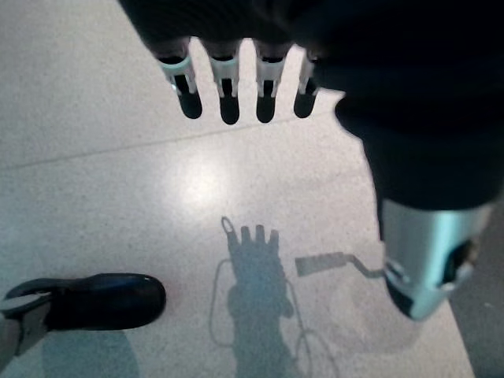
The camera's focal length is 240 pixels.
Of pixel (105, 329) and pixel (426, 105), pixel (105, 329) is lower.
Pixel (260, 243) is zero inches above the floor.
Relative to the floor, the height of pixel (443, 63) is fourteen inches.
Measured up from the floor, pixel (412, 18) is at fourteen inches.
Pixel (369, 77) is thirteen inches above the floor.
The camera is fifteen inches above the floor.
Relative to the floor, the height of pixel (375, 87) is thirteen inches.
